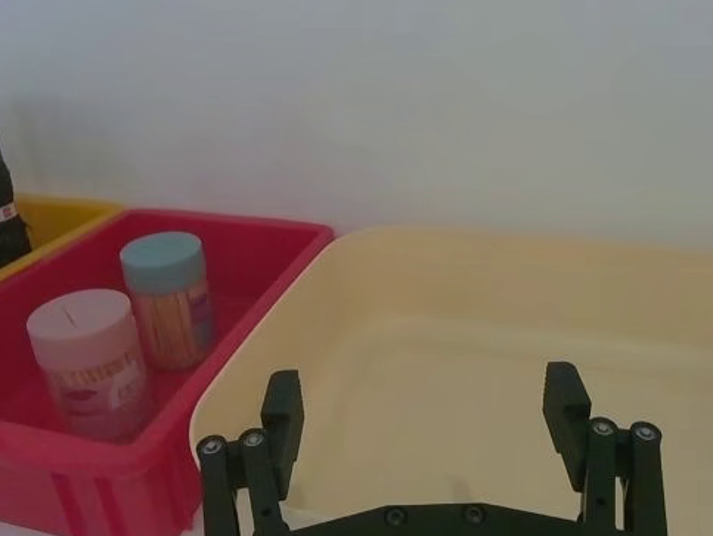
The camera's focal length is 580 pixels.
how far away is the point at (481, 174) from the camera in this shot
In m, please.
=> About 0.390 meters from the camera.
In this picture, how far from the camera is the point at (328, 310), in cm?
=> 37.9 centimeters from the camera.
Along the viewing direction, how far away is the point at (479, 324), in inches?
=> The depth is 15.8 inches.
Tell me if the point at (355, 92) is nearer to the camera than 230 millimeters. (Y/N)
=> N.
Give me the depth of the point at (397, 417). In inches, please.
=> Close to 13.3 inches.
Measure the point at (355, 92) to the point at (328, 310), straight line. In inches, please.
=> 5.9 inches
